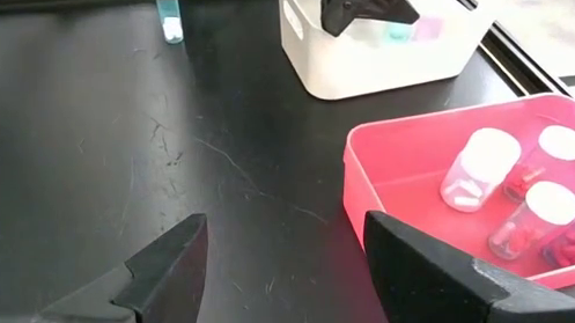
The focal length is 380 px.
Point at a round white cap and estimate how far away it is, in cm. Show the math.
Position in the image: (489, 154)
Edges: (476, 180), (503, 131)
Size in the image = sqrt((503 - 476)^2 + (180 - 131)^2) = 56 px
Real size: about 3.7 cm
Depth = focal length * real size / size in the image = 380 * 3.7 / 56 = 25.1 cm
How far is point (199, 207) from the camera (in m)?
0.30
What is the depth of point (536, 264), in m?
0.26
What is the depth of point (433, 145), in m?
0.29
